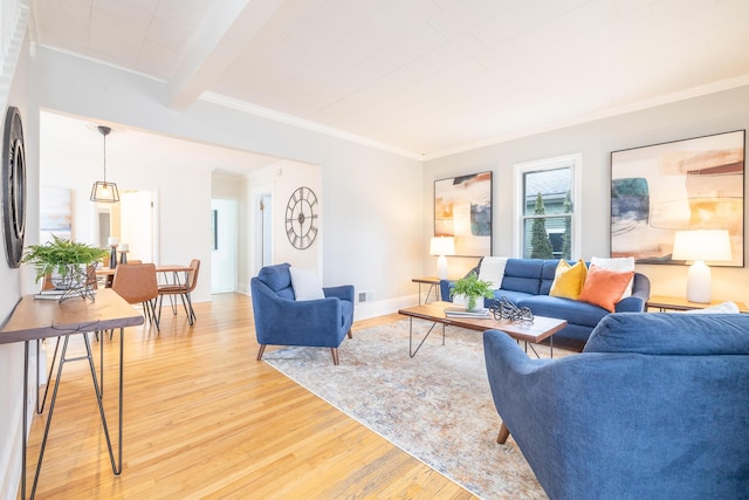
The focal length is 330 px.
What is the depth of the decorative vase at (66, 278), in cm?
182.8
